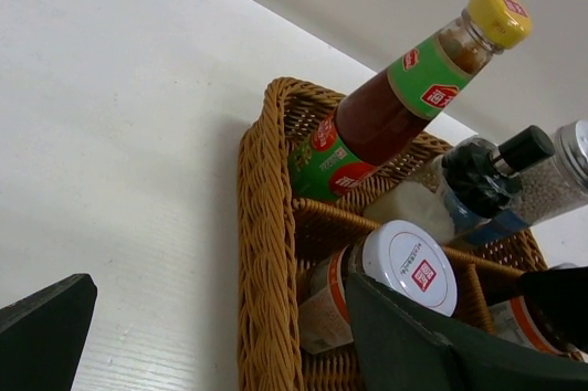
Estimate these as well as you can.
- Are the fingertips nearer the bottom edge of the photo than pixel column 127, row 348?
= no
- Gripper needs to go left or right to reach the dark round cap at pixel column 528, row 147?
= right
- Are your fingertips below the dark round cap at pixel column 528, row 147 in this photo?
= yes
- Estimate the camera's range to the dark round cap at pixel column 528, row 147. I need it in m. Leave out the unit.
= 0.280
